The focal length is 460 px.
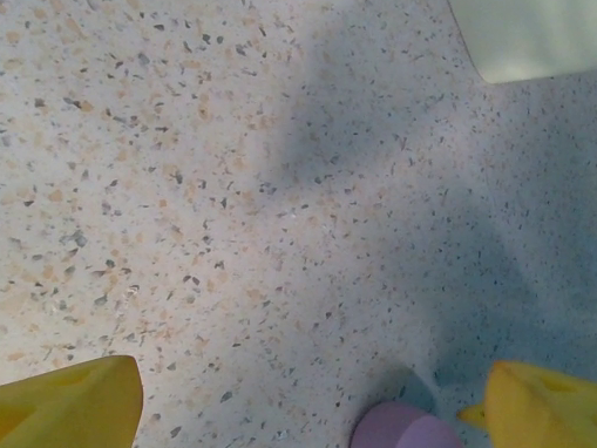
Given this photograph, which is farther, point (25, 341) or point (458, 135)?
point (458, 135)

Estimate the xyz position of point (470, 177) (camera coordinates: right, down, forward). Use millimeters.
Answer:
(90, -24, 236)

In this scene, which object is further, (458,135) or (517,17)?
(458,135)

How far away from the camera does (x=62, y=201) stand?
11.8cm

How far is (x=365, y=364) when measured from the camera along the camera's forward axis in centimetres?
19.4

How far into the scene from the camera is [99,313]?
0.13m

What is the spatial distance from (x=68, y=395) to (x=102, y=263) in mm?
58

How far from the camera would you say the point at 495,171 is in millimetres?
251

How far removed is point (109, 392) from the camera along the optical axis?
80mm

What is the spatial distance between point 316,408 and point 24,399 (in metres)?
0.12

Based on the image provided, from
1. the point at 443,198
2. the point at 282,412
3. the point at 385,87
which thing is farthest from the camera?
the point at 443,198

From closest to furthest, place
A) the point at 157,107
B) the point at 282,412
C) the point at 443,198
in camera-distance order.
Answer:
the point at 157,107 → the point at 282,412 → the point at 443,198

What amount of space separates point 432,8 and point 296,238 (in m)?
0.13

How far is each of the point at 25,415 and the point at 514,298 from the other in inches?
10.53

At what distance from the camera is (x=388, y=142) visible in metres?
0.20

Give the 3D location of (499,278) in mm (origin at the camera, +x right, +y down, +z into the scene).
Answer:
(116, 32, 262)

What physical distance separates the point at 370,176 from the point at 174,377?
0.349ft

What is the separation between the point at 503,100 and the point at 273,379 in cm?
19.7

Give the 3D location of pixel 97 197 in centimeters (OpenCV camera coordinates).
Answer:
(-5.4, -0.7, 12.3)

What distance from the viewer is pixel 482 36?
0.22m

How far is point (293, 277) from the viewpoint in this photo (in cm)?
16.7

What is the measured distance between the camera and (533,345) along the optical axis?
0.29 metres
